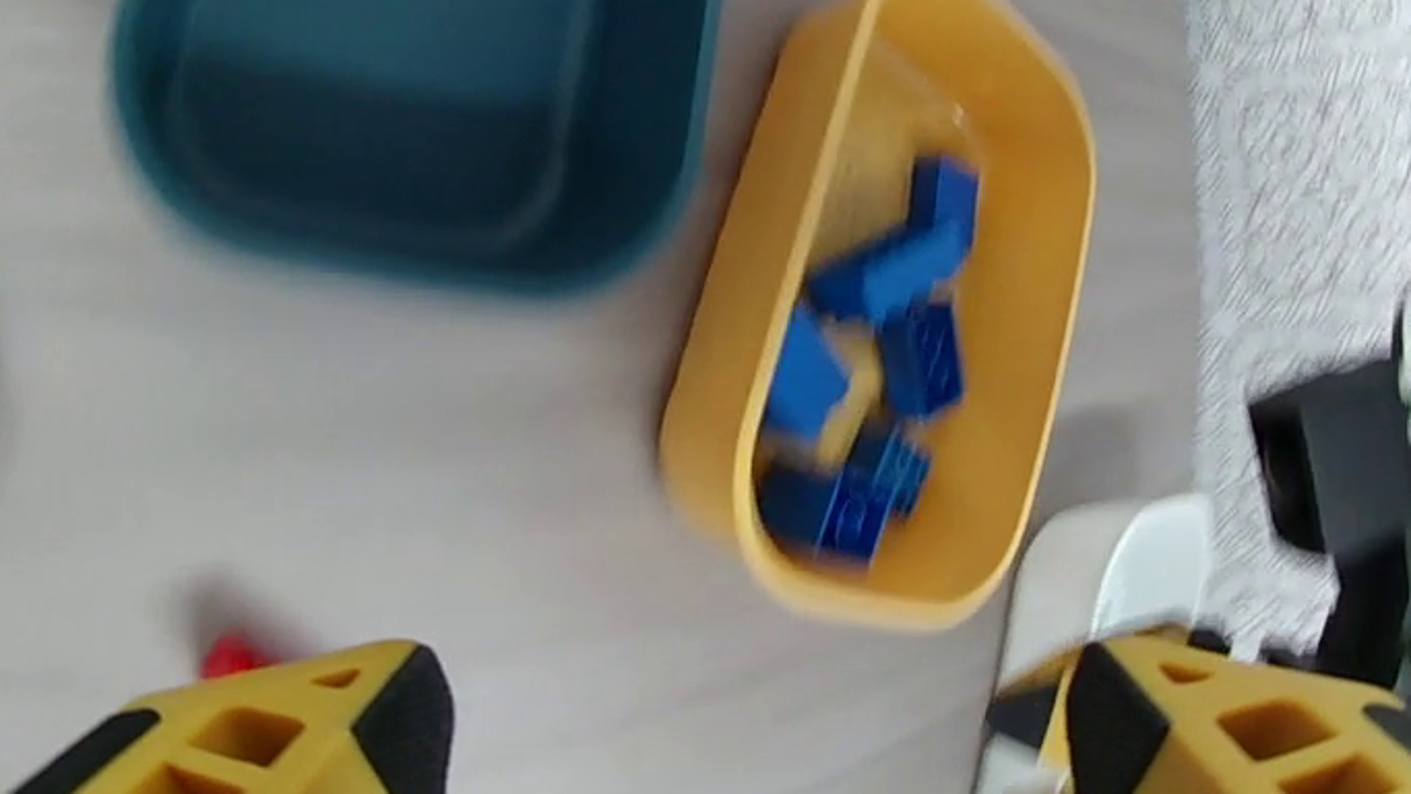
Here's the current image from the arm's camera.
1. Looking at the yellow bin located at (924, 63) and the blue brick located at (872, 282), which would measure shorter in length if you took a ruler to it?
the blue brick
2. On screen, relative to the yellow bin located at (924, 63), is the small blue lego located at (920, 338) up or down?
down
3. To reach the yellow bin located at (924, 63), which vertical direction in the picture must the blue brick located at (872, 282) travel?
up
4. Would a person carrying the small blue lego located at (920, 338) over to the teal bin located at (414, 42) have to move it toward the right or the left side of the photo?
left
5. Toward the blue brick located at (872, 282): must the teal bin located at (414, 42) shift left or right in the frame?
right
